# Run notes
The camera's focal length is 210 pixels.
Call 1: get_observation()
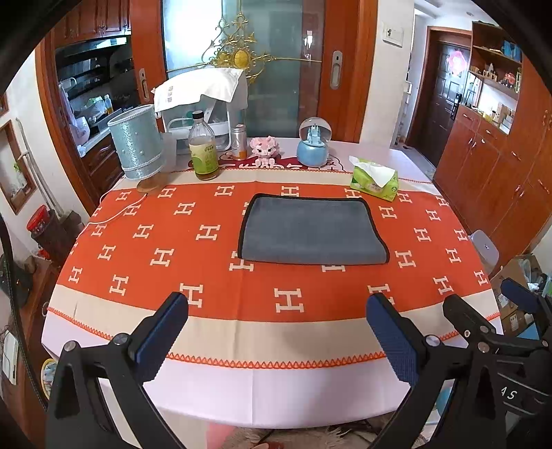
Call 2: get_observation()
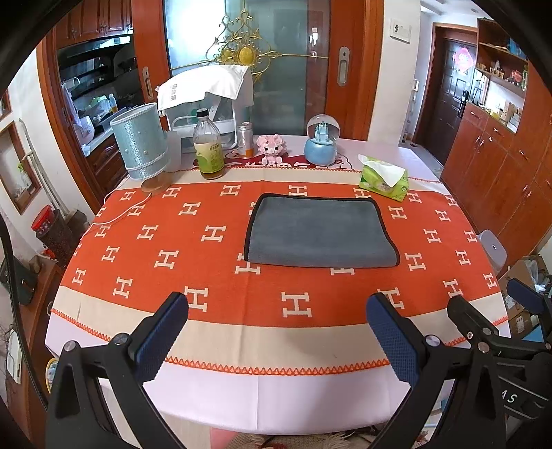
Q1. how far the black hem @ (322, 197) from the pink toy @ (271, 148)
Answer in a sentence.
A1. The 3D distance between the black hem @ (322, 197) and the pink toy @ (271, 148) comes to 22.0 centimetres.

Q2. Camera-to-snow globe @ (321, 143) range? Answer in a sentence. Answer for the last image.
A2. The snow globe @ (321, 143) is at a depth of 57.5 centimetres.

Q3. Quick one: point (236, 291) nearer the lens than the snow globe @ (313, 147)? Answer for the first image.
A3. Yep

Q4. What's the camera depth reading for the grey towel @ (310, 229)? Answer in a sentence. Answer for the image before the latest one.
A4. The grey towel @ (310, 229) lies at roughly 45.3 centimetres from the camera.

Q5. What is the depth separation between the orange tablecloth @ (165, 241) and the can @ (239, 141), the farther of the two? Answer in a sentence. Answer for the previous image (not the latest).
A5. The additional distance from the camera to the can @ (239, 141), beyond the orange tablecloth @ (165, 241), is 19.1 centimetres.

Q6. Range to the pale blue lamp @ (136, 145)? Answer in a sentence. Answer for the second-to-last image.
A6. From where the picture was taken, the pale blue lamp @ (136, 145) is about 42.1 centimetres away.

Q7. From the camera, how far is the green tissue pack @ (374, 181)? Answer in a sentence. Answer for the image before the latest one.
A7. The green tissue pack @ (374, 181) appears at a camera distance of 51.0 centimetres.

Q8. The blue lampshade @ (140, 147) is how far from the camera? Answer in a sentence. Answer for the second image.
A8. The picture puts the blue lampshade @ (140, 147) at a depth of 42.3 centimetres.

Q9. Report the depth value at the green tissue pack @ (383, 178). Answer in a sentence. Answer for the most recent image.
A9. The green tissue pack @ (383, 178) has a depth from the camera of 46.7 centimetres.

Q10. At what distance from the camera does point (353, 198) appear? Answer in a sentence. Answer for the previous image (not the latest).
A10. The z-distance from the camera to point (353, 198) is 54.0 centimetres.

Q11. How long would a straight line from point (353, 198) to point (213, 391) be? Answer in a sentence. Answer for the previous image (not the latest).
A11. The 3D distance between point (353, 198) and point (213, 391) comes to 53.9 centimetres.

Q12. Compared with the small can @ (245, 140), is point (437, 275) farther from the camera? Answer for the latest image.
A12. Nope

